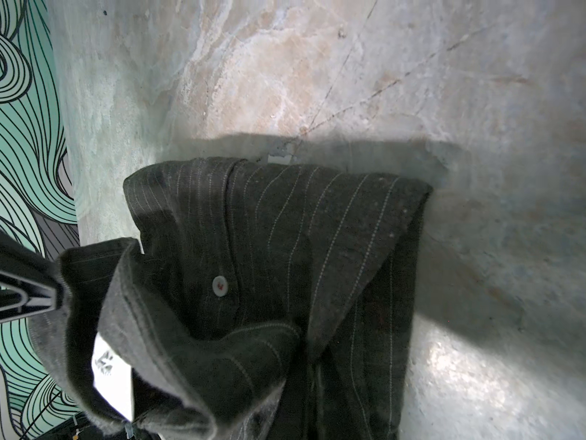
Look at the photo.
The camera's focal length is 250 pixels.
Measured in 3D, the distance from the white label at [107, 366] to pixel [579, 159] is 8.0 inches.
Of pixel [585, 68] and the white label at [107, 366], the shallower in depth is pixel [585, 68].
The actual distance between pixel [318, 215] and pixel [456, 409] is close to 3.7 inches.
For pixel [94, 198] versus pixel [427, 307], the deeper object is pixel [94, 198].
